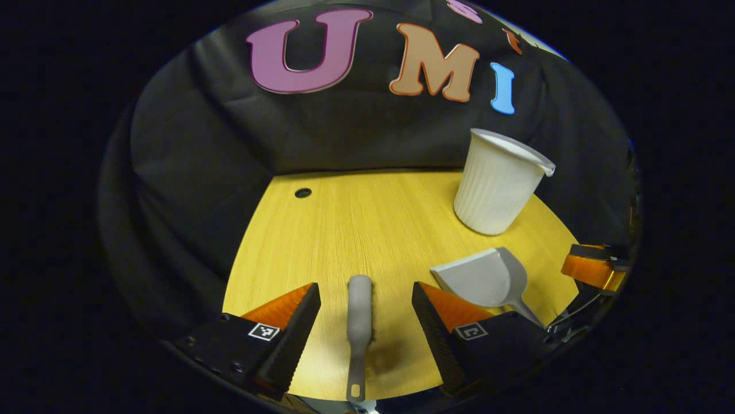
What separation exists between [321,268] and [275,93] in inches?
16.40

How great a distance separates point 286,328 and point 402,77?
479 mm

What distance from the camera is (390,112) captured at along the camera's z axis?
38.6 cm

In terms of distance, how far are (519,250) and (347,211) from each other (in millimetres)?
399

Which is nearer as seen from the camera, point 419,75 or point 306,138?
point 419,75

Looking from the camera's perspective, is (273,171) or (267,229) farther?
(273,171)

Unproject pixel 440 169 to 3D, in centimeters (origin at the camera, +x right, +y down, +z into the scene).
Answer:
(23.4, -15.2, 54.5)

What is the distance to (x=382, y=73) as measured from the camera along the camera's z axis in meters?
0.291

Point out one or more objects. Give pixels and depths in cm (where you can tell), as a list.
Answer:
- broom (358,322)
- bench (373,218): 37.5 cm

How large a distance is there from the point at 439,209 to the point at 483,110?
0.364m

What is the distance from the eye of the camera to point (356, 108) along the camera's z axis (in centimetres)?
36.6

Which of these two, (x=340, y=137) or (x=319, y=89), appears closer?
(x=319, y=89)

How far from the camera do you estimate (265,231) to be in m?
0.343

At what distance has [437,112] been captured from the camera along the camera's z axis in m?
0.389

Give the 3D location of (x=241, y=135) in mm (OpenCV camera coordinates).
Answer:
(-291, -198, 317)

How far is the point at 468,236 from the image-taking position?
333 mm

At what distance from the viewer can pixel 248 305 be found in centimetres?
21.7

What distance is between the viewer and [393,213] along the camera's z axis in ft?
1.272
